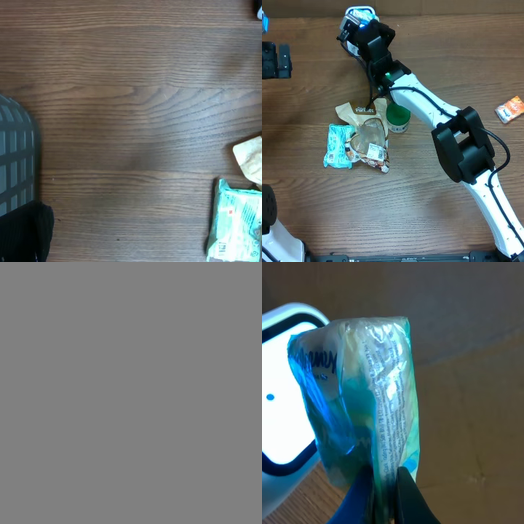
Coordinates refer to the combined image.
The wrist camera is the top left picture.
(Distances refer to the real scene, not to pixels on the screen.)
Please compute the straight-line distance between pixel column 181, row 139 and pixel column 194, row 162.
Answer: approx 0.039 m
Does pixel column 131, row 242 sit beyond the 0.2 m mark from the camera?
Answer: Yes.
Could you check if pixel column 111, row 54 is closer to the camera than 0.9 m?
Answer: Yes.
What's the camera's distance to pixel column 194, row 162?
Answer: Pixel column 194, row 162 sits about 0.340 m away.
